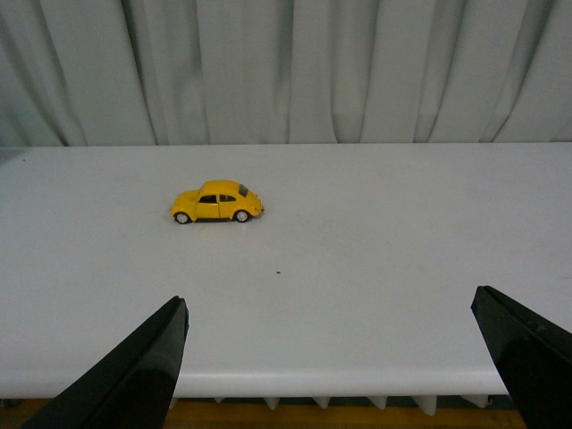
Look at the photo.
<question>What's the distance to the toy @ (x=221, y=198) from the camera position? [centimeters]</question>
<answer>The camera is 46.0 centimeters from the toy @ (x=221, y=198).</answer>
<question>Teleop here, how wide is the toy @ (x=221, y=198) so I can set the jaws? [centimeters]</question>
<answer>I'd estimate 5.1 centimeters.</answer>
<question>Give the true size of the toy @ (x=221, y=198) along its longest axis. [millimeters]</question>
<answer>close to 114 millimeters</answer>
